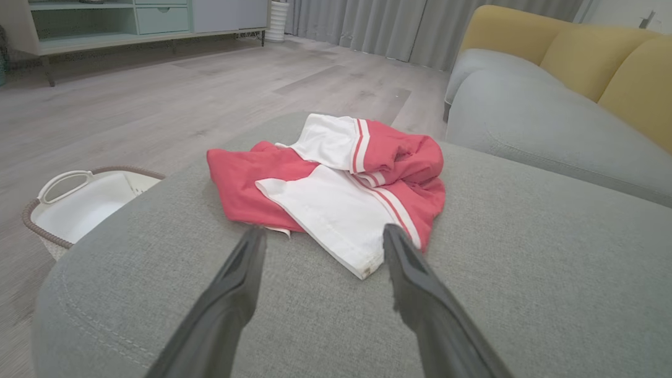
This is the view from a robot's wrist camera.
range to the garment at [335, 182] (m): 0.31
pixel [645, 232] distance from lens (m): 0.34
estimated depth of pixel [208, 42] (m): 2.70
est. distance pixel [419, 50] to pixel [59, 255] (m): 3.78
